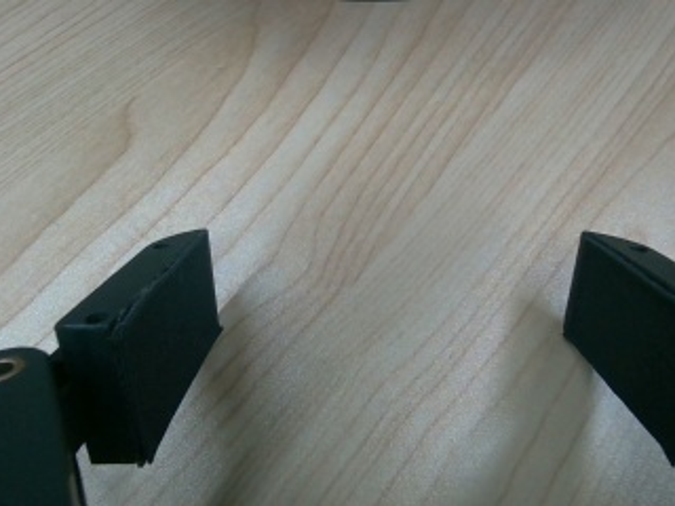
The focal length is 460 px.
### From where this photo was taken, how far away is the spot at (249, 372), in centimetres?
9.8 centimetres

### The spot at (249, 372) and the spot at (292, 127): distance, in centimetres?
6.7 centimetres

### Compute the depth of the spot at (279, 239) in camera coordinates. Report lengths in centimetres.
11.2 centimetres

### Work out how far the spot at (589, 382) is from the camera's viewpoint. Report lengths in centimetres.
9.4 centimetres

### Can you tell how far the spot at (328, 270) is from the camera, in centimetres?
10.8 centimetres

